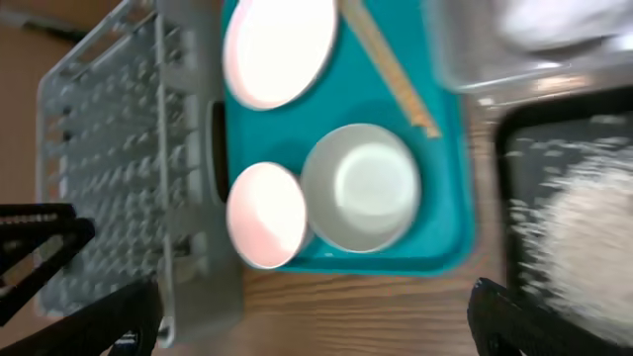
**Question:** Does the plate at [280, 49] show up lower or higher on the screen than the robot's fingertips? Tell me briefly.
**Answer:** In the picture, the plate at [280, 49] appears higher than the robot's fingertips.

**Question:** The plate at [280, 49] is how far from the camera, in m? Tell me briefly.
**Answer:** Roughly 0.417 meters.

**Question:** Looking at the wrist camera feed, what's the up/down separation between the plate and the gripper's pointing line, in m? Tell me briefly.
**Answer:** Nudge it 0.048 meters up.

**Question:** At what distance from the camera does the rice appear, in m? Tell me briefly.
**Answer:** 0.238 meters or so.

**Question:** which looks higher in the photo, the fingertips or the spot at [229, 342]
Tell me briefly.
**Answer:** In the photo, the fingertips appear higher than the spot at [229, 342].

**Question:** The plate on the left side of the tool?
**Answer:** yes

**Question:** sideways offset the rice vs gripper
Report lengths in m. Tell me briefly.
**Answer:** My estimate is 0.202 meters right.

